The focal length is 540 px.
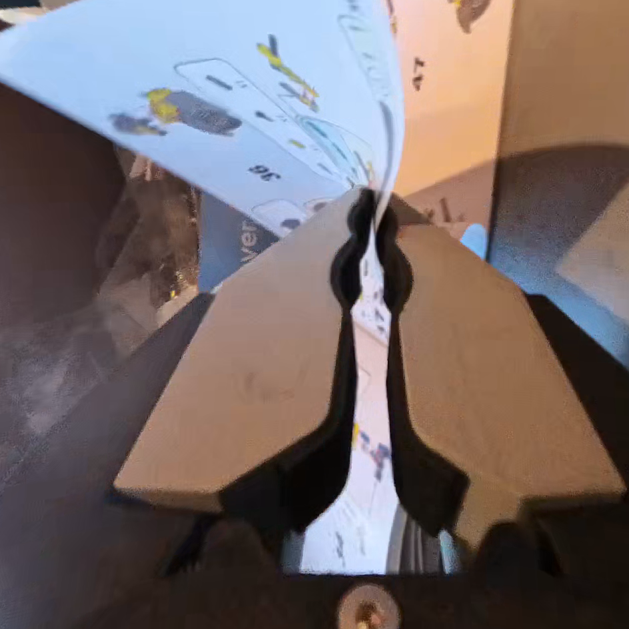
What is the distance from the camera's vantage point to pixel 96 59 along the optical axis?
12.9 centimetres

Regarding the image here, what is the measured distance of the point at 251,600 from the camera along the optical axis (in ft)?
0.18

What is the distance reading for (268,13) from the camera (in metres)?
0.11

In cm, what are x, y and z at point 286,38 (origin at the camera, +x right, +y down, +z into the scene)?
(-0.6, -6.2, 11.3)

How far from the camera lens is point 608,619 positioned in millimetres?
51

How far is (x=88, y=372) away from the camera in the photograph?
1.202ft

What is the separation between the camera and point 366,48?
106mm

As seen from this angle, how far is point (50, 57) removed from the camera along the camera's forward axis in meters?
0.13

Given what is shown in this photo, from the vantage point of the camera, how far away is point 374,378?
8.06 inches

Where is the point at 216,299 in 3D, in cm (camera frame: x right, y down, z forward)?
(-1.6, -0.4, 9.7)

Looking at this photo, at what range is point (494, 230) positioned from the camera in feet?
0.48
